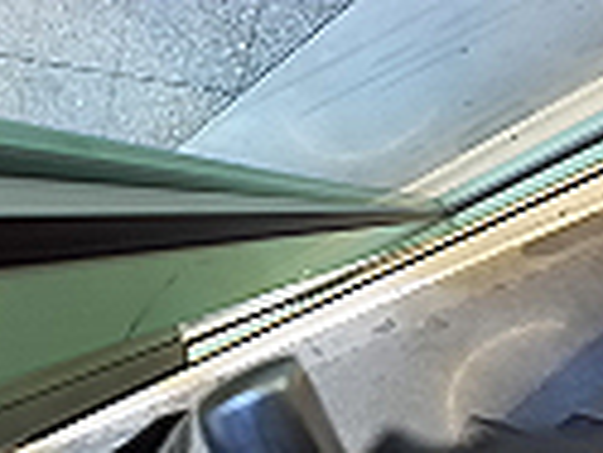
I want to know how far point [388, 146] is from the camera.

Approximately 105.5 cm.

I want to know how far point [397, 359] is from the camera.

Approximately 105.6 cm.

I want to know how far point [12, 89] is from the camera.

Approximately 124.5 cm.

I want to know how far point [103, 98] is from the camera.

Approximately 124.8 cm.

I want to know how far point [412, 156] is from the camera.

Approximately 103.5 cm.

I want to know how far point [127, 50] is from the camera.

Approximately 127.5 cm.

